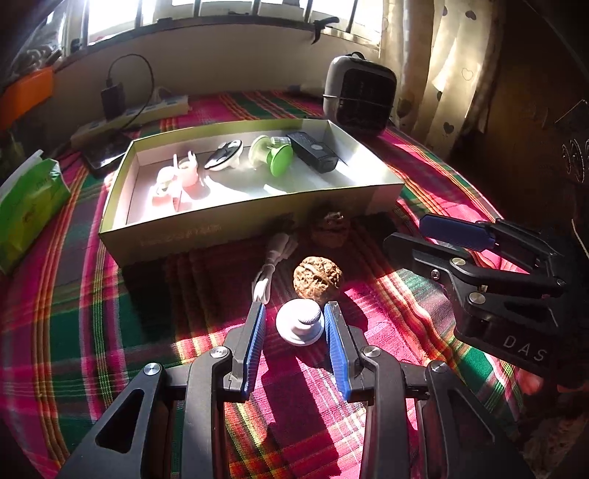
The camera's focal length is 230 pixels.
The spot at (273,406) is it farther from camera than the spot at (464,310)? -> yes
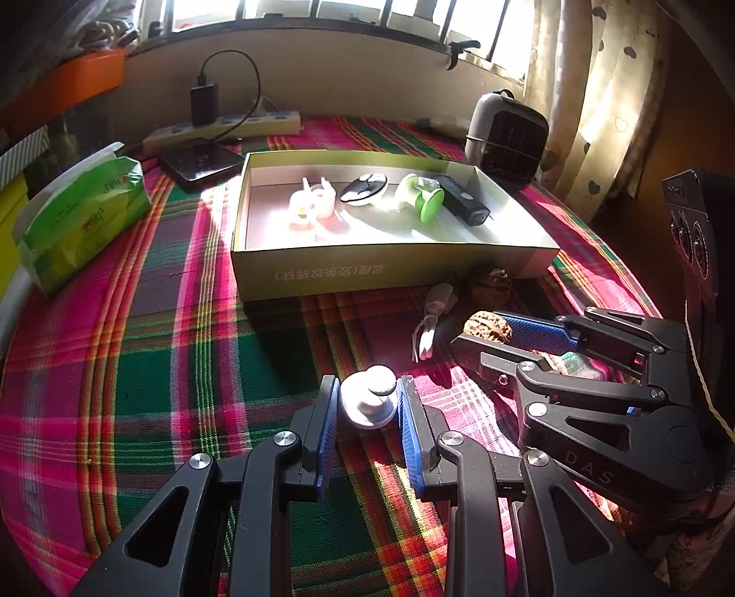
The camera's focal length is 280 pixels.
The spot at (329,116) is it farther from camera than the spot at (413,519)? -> yes
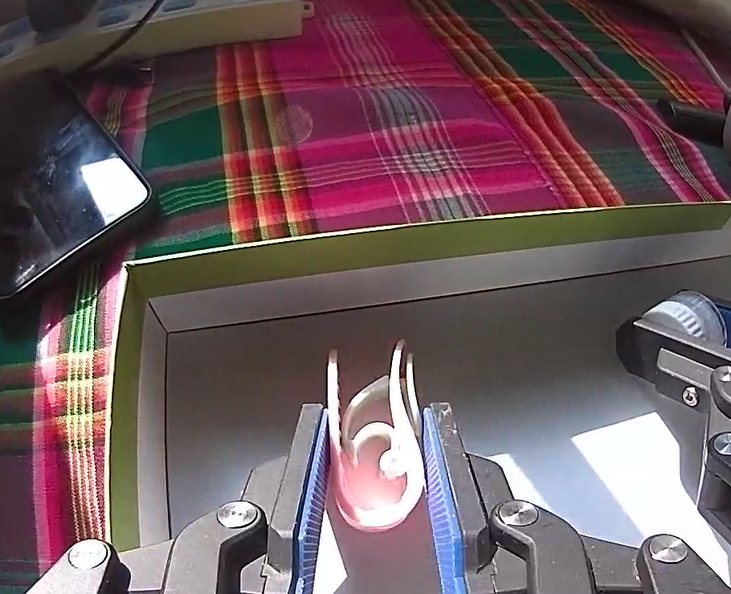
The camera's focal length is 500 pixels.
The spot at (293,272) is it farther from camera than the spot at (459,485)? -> yes
